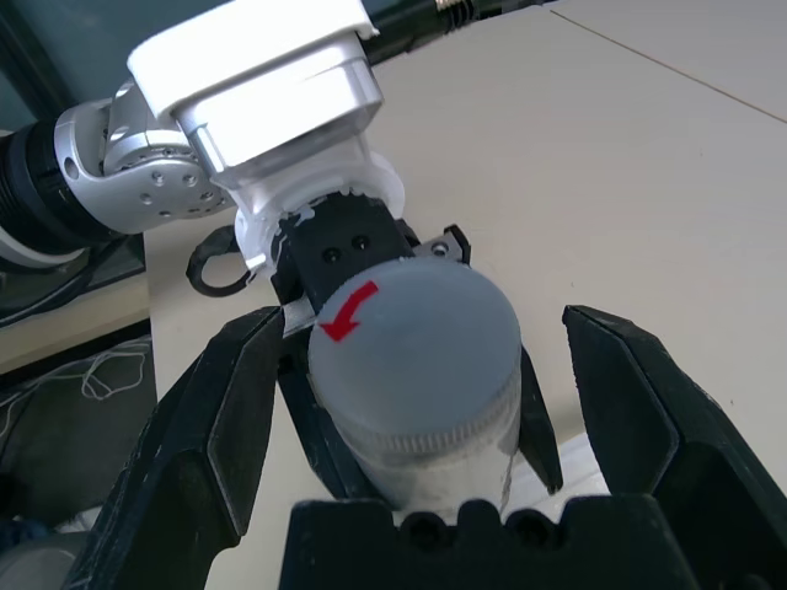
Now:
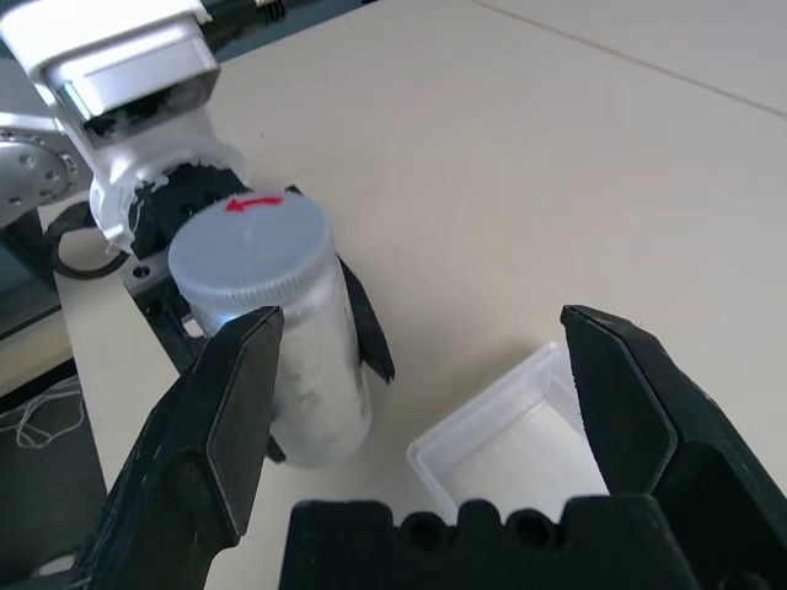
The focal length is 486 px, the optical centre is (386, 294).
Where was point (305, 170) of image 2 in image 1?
[412, 192]
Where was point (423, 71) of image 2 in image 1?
[544, 105]
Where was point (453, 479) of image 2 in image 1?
hidden
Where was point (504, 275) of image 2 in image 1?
hidden
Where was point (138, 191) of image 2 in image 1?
[282, 222]
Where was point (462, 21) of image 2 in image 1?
[590, 56]
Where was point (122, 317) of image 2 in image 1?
[215, 317]
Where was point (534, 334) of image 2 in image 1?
hidden
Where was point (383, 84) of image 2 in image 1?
[500, 112]
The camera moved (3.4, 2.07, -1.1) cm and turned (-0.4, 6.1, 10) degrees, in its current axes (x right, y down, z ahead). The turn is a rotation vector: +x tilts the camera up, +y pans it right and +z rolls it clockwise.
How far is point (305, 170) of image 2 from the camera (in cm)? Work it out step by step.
Match in image 1: (412, 192)
Lens distortion: small
Without the rotation = (412, 192) rotated by (0.4, -6.1, -10) degrees = (342, 190)
Disparity in x = 342 - 305 = 37 px
Pixels from centre = 342 - 386 = -44 px
Depth = (focal length * move right - pixels from centre * move ahead) / disparity = (486 * 3.4 - (-44) * (-1.1)) / 37 = (1652.4 - 48.4) / 37 = 1604 / 37 = 43.4 cm
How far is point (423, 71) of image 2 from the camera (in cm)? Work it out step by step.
Match in image 1: (544, 105)
Lens distortion: small
Without the rotation = (544, 105) rotated by (0.4, -6.1, -10) degrees = (455, 86)
Disparity in x = 455 - 423 = 32 px
Pixels from centre = 455 - 386 = 69 px
Depth = (focal length * move right - pixels from centre * move ahead) / disparity = (486 * 3.4 - 69 * (-1.1)) / 32 = (1652.4 - (-75.9)) / 32 = 1728.3 / 32 = 54.0 cm
